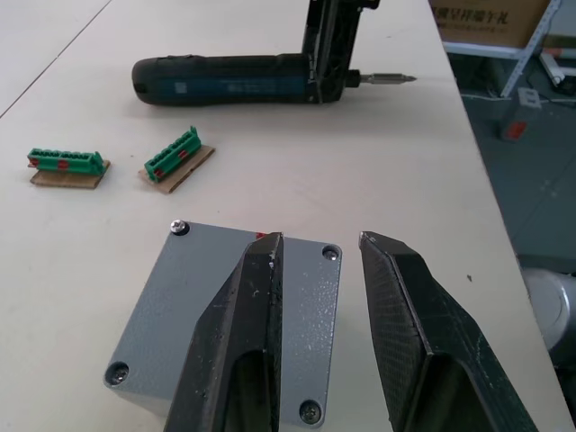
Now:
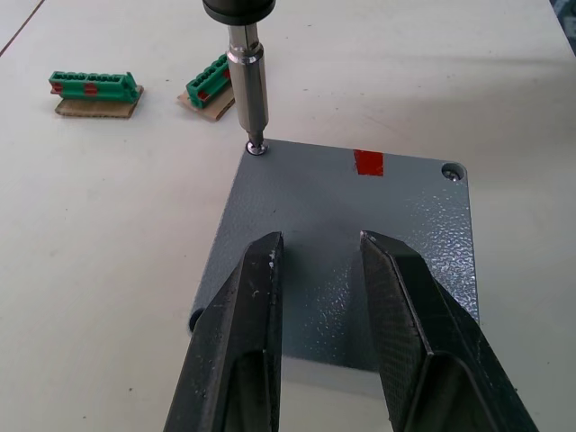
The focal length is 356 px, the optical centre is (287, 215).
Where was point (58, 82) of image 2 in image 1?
[36, 158]
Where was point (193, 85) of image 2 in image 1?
[150, 164]
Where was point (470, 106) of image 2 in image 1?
[385, 185]
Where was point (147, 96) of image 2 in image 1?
[112, 170]
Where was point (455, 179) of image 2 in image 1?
[334, 257]
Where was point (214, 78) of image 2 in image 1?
[169, 158]
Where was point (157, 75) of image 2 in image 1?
[124, 151]
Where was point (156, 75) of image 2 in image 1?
[122, 151]
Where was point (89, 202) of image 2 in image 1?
[50, 263]
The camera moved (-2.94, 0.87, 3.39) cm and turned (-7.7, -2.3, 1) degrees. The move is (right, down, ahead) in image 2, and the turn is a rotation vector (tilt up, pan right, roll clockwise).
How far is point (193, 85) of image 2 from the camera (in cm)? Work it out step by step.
Match in image 1: (150, 164)
Lens distortion: small
With the camera's turn undone = (150, 164) rotated by (7.7, 2.3, -1) degrees = (161, 117)
Shift in x = 161 - 193 = -32 px
Pixels from centre = 161 - 287 = -126 px
Depth = (focal length · move right - pixels from centre · move ahead) / shift = (356 · (-2.94) - (-126) · 3.39) / (-32) = (-1046.64 - (-427.14)) / (-32) = -619.5 / (-32) = 19.4 cm
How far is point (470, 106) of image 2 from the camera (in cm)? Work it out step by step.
Match in image 1: (385, 185)
Lens distortion: small
With the camera's turn undone = (385, 185) rotated by (7.7, 2.3, -1) degrees = (402, 133)
Shift in x = 402 - 470 = -68 px
Pixels from centre = 402 - 287 = 115 px
Depth = (focal length · move right - pixels from centre · move ahead) / shift = (356 · (-2.94) - 115 · 3.39) / (-68) = (-1046.64 - 389.85) / (-68) = -1436.49 / (-68) = 21.1 cm
